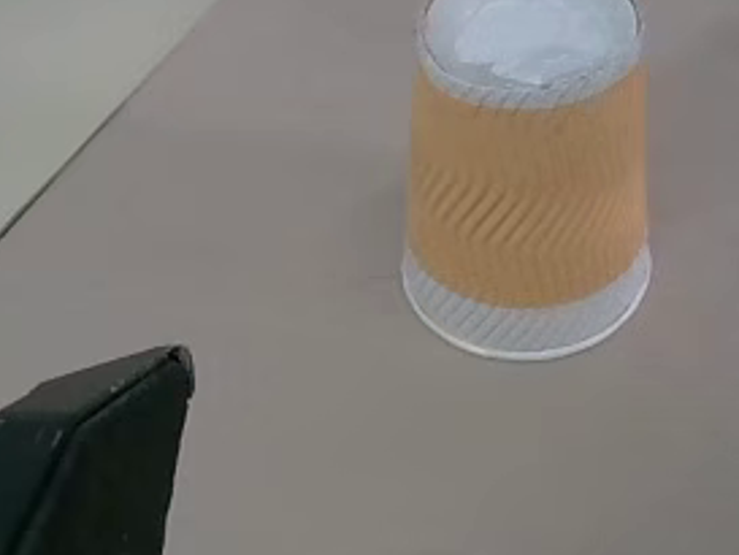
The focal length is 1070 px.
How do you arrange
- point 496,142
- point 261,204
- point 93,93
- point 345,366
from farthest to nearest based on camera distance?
point 93,93 → point 261,204 → point 345,366 → point 496,142

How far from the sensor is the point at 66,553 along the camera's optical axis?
72mm

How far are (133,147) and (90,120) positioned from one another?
23 mm

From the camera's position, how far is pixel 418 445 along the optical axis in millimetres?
268

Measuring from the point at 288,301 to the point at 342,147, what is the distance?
0.216ft

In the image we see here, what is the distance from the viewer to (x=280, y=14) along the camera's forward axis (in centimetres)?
40.0

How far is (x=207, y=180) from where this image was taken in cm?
34.6

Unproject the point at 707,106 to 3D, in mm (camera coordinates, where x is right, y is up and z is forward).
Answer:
(110, 55, 340)

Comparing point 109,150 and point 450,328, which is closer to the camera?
point 450,328

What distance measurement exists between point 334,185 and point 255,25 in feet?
0.31

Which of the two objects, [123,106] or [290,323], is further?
[123,106]

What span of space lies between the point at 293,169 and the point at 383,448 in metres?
0.11

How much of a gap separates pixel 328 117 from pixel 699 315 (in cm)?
14.2

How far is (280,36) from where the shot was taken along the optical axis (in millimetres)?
392

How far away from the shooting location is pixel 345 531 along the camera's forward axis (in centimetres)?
25.4

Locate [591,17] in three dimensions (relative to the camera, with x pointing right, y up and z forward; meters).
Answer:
(0.052, 0.060, 0.247)

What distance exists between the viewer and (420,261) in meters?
0.29

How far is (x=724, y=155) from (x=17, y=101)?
0.789ft

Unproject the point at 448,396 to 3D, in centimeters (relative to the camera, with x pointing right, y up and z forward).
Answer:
(2.1, -3.1, 27.7)

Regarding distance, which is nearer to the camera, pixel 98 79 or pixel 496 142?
pixel 496 142

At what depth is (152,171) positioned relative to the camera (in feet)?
1.15

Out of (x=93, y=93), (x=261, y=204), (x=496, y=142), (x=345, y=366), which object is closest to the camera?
(x=496, y=142)

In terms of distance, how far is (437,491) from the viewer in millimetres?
258
